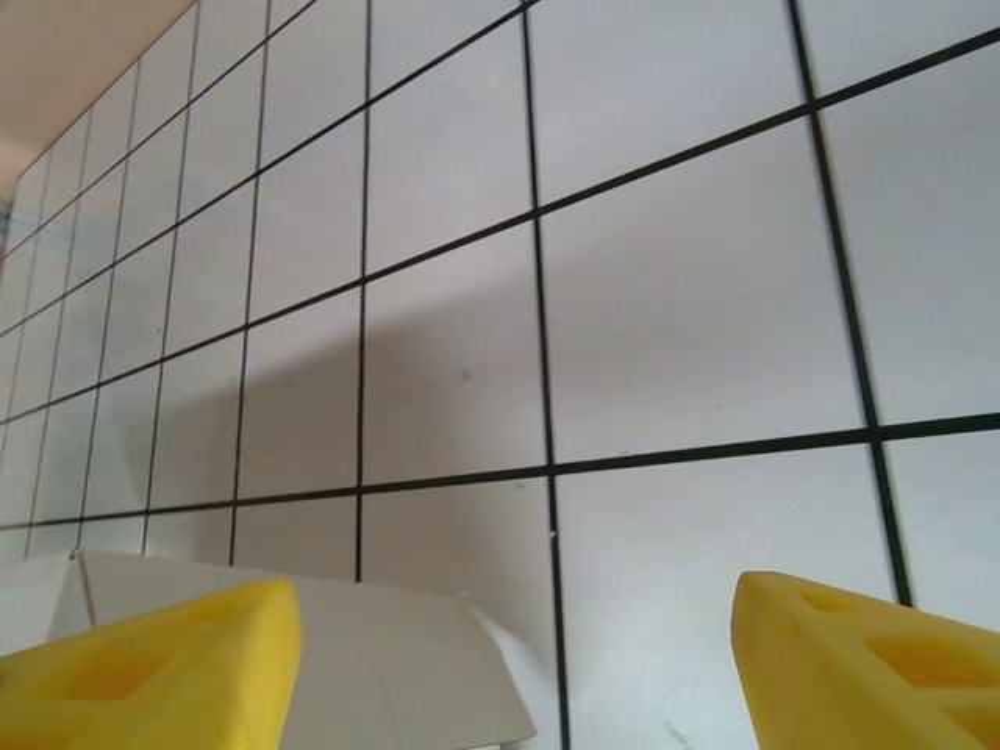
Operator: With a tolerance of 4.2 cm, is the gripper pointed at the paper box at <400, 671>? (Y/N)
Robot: N.
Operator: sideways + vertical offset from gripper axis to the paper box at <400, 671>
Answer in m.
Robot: 0.031 to the left, then 0.081 down
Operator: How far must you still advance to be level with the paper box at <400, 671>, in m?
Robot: 0.053
